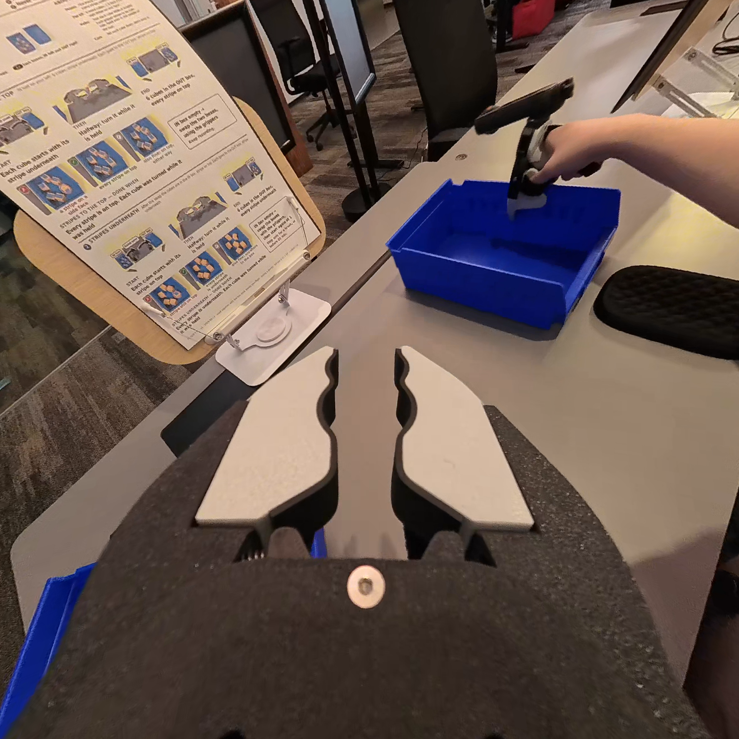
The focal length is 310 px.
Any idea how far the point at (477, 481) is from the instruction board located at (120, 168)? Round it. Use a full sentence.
The 3D distance between the point at (477, 481) and the instruction board located at (120, 168) comes to 51 centimeters.

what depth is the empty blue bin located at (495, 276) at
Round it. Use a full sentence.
The photo places the empty blue bin located at (495, 276) at a depth of 44 centimeters.

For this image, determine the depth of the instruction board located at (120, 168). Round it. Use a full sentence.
The instruction board located at (120, 168) sits 37 centimeters from the camera.

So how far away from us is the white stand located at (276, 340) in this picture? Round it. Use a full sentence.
Relative to the camera, the white stand located at (276, 340) sits at a depth of 61 centimeters.

